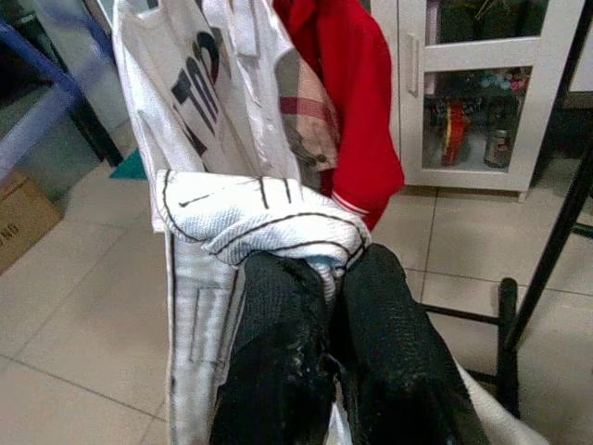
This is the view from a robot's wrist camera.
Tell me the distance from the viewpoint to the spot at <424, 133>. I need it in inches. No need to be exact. 42 in
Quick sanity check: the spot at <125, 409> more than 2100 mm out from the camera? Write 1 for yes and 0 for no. 0
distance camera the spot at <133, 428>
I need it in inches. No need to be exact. 34 in
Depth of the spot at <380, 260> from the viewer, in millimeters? 78 mm
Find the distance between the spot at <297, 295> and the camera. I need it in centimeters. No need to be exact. 7 cm
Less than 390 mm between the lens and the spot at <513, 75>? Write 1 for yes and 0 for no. 0
